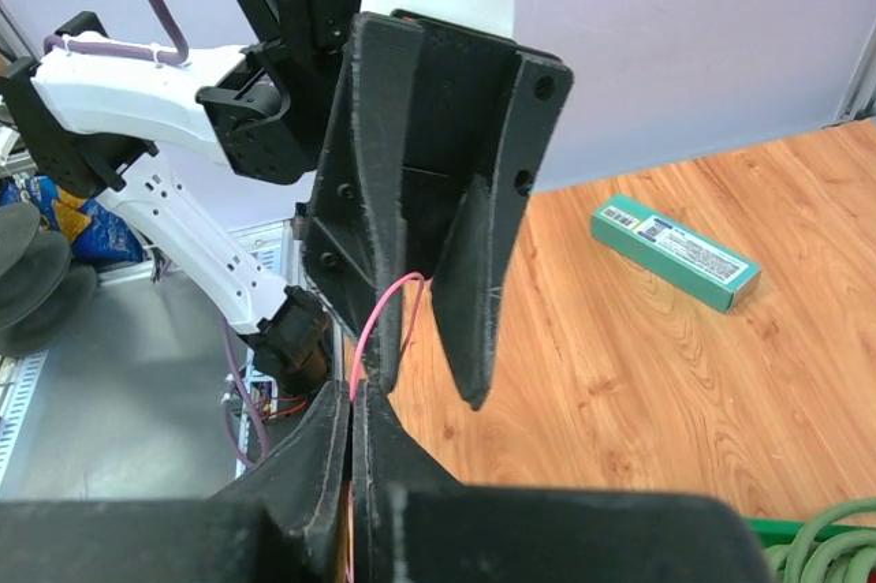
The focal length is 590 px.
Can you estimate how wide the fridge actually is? I can't tell, because I don't see any fridge.
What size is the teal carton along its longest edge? 19.1cm
